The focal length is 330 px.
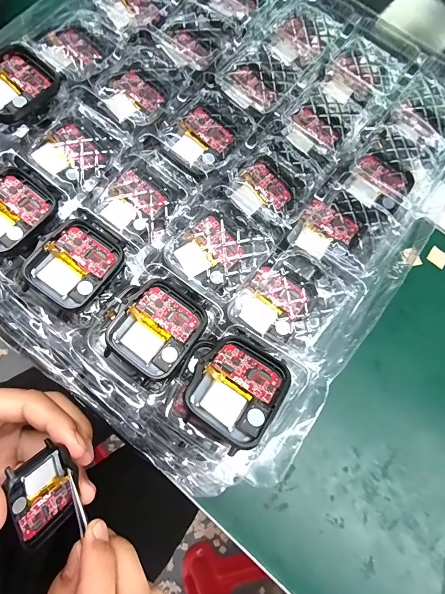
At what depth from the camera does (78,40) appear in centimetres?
19.7

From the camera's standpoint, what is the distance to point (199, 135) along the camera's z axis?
20.0 cm

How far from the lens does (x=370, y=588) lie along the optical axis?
0.24 m

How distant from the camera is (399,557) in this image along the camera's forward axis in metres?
0.25

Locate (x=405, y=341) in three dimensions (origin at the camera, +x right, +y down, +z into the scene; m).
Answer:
(0.137, 0.035, 0.287)

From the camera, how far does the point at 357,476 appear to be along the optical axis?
25.3 centimetres

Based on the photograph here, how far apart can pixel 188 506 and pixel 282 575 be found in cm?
29.0

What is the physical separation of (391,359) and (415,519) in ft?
0.36

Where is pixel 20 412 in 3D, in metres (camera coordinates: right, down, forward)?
(-0.120, 0.067, 0.174)

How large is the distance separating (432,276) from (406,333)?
0.187 feet

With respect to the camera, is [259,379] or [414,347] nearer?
[259,379]

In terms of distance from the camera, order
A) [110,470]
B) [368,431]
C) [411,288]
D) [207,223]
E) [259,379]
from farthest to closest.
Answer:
[110,470]
[411,288]
[368,431]
[207,223]
[259,379]

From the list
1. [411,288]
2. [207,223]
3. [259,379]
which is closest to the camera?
[259,379]

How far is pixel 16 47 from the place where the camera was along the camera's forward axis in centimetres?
17.0

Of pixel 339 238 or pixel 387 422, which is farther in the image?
pixel 387 422

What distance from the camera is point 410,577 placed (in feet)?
0.80

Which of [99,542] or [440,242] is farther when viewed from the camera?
[440,242]

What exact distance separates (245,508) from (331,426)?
84 millimetres

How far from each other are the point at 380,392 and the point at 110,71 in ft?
0.96

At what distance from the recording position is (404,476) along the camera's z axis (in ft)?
0.86

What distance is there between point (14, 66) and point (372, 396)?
1.062 ft

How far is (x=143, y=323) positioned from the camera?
0.516 ft

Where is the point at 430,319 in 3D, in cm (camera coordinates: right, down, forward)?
(16.0, 1.8, 29.7)
